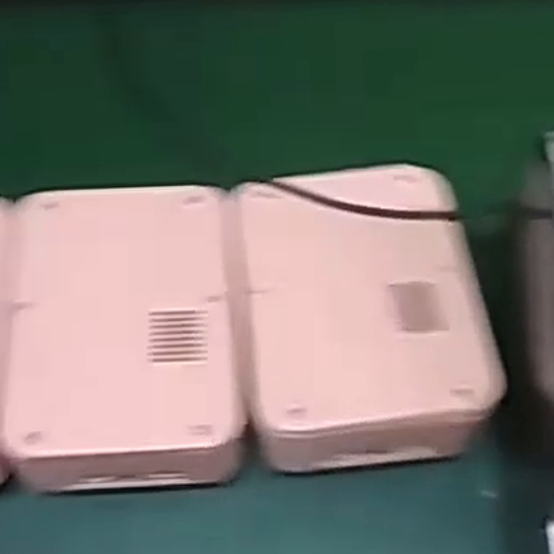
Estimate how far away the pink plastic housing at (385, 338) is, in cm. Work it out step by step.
Edges: (368, 168), (368, 468)
Real span: about 13.3 cm
Apparent span = 468 - 168 = 300 px
Focal length: about 1020 px
Distance = focal length * real span / apparent span = 1020 * 13.3 / 300 = 45.2 cm
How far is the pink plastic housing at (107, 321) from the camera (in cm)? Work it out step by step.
Edges: (121, 188), (121, 490)
Real span: about 13.5 cm
Apparent span = 490 - 188 = 302 px
Distance = focal length * real span / apparent span = 1020 * 13.5 / 302 = 45.6 cm
